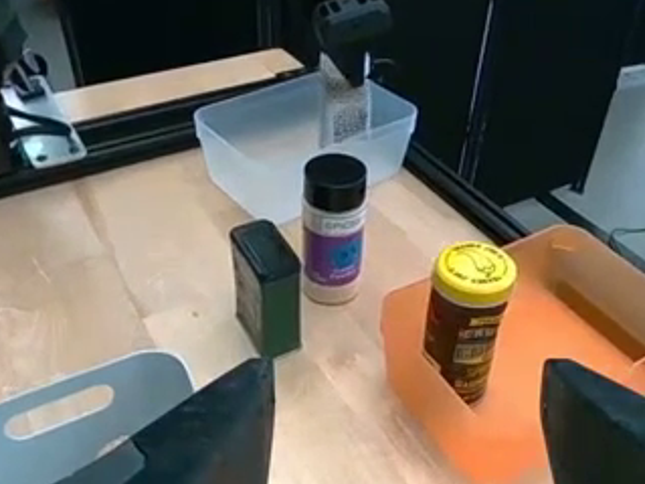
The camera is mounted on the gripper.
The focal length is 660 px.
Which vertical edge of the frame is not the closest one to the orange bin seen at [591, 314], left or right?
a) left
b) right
a

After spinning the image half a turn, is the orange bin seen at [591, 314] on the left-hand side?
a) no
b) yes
b

